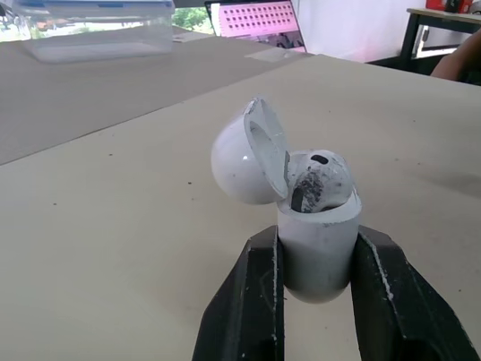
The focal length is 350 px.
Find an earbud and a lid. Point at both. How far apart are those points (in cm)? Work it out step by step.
Earbud: at (323, 187), depth ≈ 7.9 cm
Lid: at (249, 152), depth ≈ 7.1 cm
Offset in the image plane ≈ 1.7 cm
Depth offset = 7.9 - 7.1 = 0.8 cm
Straight-line distance = √(offset in the image plane² + depth offset²) = √(1.7² + 0.8²) = 1.9 cm
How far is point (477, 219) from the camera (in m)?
0.23
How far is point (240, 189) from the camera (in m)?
0.07
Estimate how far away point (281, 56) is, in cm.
57.1
